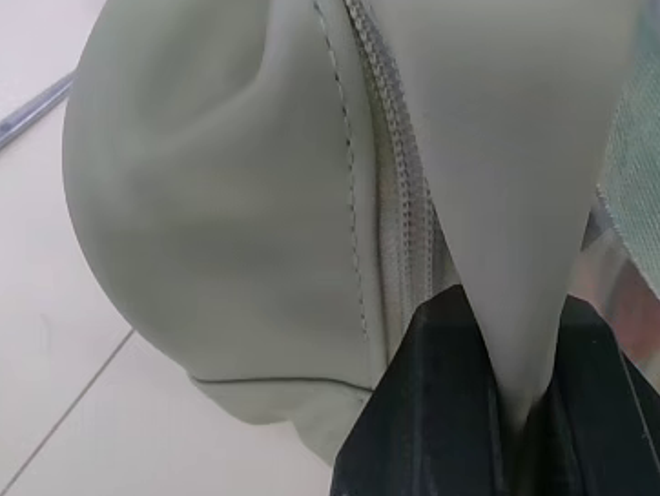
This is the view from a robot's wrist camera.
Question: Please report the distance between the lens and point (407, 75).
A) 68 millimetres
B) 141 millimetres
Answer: A) 68 millimetres

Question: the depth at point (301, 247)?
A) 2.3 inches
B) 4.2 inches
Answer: B) 4.2 inches

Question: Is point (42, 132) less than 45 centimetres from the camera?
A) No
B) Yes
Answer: B) Yes

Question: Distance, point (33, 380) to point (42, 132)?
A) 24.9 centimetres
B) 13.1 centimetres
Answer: B) 13.1 centimetres

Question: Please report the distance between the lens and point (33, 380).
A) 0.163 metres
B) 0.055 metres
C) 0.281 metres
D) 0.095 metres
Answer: C) 0.281 metres

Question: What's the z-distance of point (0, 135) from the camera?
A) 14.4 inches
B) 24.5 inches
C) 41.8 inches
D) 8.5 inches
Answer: A) 14.4 inches

